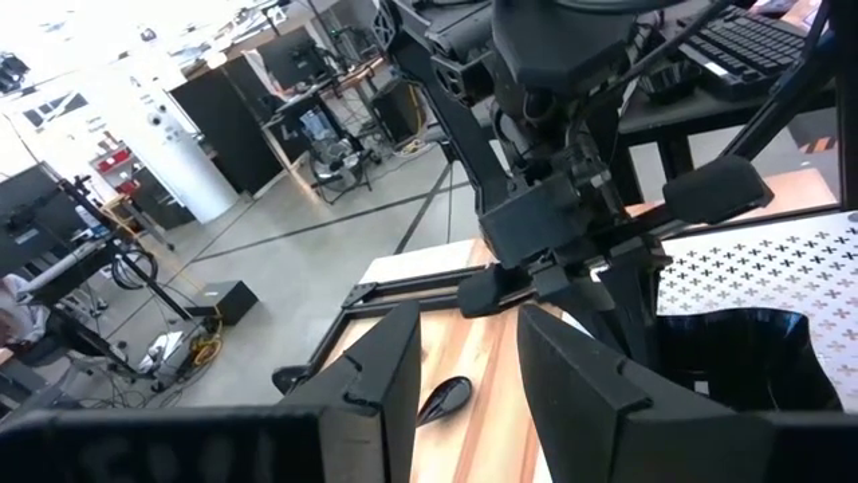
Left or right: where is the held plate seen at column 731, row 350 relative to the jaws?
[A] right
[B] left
A
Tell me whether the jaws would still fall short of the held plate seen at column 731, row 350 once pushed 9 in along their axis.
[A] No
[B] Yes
A
